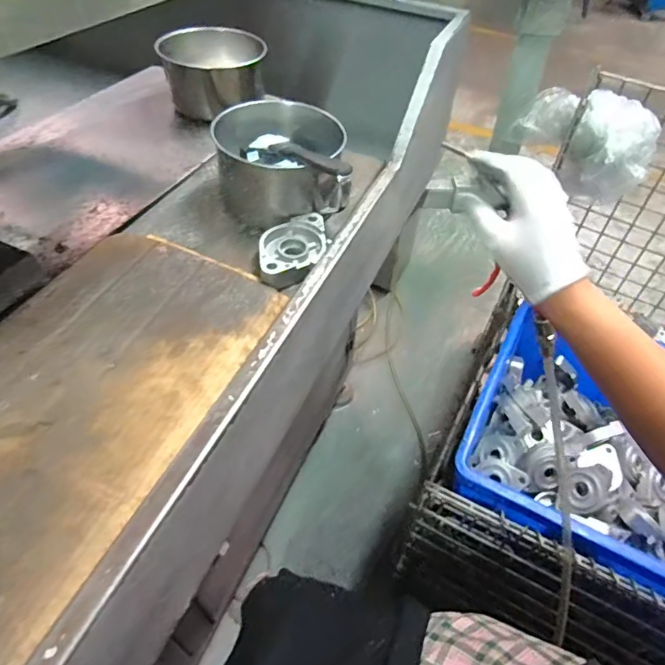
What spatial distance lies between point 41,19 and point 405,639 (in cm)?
59.3

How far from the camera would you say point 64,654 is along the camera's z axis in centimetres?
26.2

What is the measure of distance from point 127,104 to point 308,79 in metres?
0.31

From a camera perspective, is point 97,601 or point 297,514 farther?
point 297,514

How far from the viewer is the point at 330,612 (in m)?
0.56

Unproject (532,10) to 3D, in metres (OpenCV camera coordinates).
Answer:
(0.308, -0.496, 0.669)

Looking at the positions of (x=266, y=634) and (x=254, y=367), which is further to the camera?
(x=266, y=634)

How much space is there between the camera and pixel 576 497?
29.21 inches

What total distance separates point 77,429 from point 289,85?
0.73 m

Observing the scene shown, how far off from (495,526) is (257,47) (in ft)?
2.55

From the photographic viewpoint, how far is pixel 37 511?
1.025 ft

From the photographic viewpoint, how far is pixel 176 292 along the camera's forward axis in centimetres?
41.7

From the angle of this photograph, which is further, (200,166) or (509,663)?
(200,166)

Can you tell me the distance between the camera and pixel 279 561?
43.41 inches

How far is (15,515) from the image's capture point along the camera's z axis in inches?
12.26

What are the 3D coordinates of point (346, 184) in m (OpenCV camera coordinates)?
(0.016, -0.151, 0.470)

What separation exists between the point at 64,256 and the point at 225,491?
0.942 ft

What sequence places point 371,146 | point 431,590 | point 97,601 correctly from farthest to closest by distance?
point 431,590 → point 371,146 → point 97,601

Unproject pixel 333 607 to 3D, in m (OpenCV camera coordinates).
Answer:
(0.004, 0.301, 0.565)

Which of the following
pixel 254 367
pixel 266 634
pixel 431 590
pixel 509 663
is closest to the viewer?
pixel 254 367

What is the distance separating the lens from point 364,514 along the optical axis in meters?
1.17

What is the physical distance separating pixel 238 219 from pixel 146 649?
0.37 meters

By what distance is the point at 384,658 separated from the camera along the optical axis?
50.1cm
